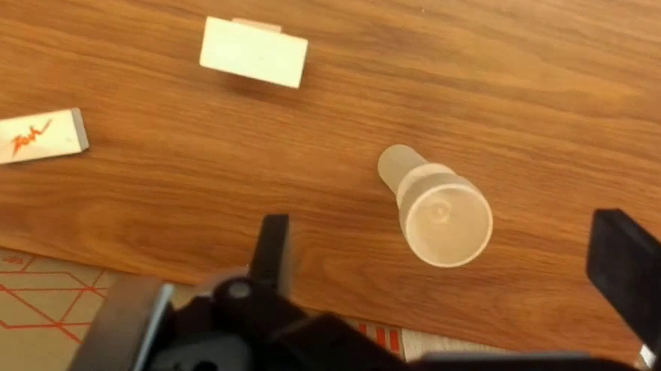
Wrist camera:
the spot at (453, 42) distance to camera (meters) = 0.380
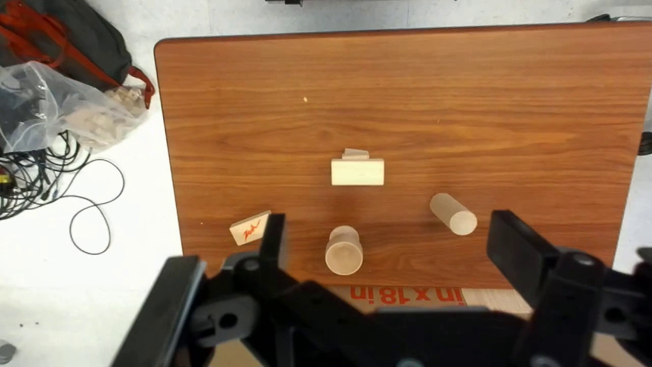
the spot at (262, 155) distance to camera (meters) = 0.497
